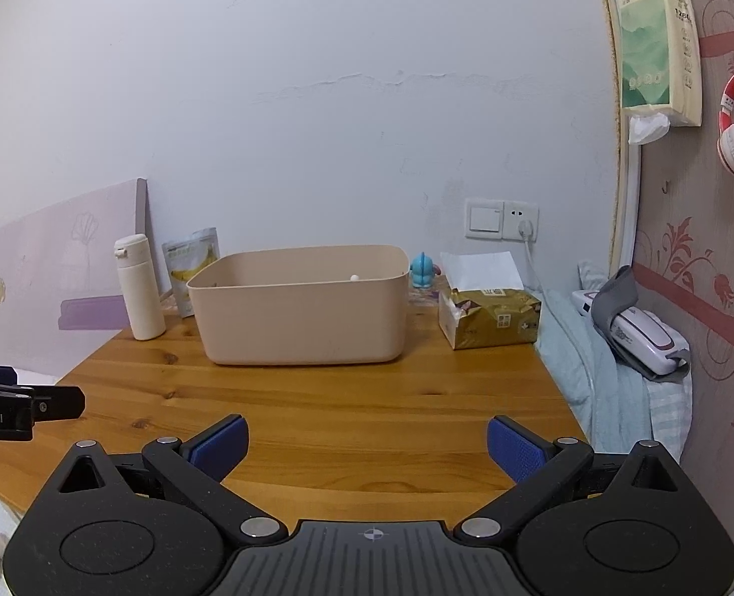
Question: What is the distance between the camera and the point at (524, 386)? Measure in millimeters. No need to be exact. Digits only.
Answer: 412

Question: What is the distance between the camera and the point at (542, 366)? Measure in millimeters. No need to be exact. Digits only.
Answer: 455

Question: What is the distance between the camera and the point at (117, 371)? Measure in millimeters. No need to be exact. Digits only.
Answer: 475

Question: What is the distance between the camera and the point at (130, 139)? Measure in millimeters. No need to be exact. Digits only.
Answer: 782

Question: What is the distance between the camera and the point at (119, 388)? Measure in millimeters. No need to be exact. Digits only.
Answer: 430

